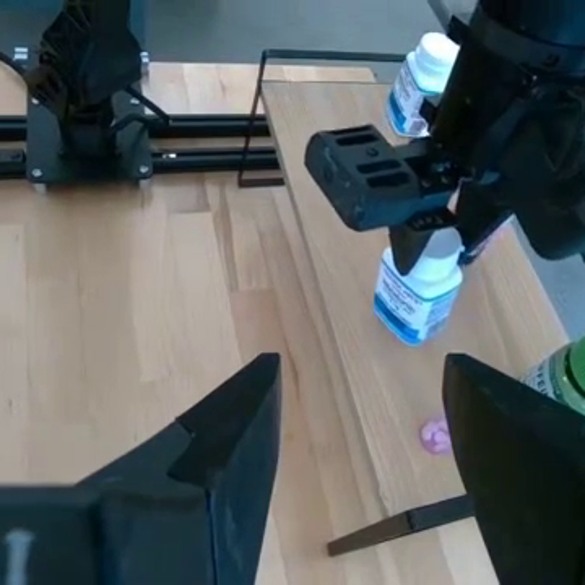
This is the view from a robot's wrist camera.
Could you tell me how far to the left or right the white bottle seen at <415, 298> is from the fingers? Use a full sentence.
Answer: Measured sideways from the fingers, the position of the white bottle seen at <415, 298> is 5.7 cm right.
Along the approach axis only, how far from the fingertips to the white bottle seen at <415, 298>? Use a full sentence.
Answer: The gripper's remaining advance to be level with the white bottle seen at <415, 298> is 21.8 cm.
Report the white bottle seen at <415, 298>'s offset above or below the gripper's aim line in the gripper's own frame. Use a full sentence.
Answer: The up/down offset of the white bottle seen at <415, 298> from the tool axis, in the tool frame, is 6.9 cm down.
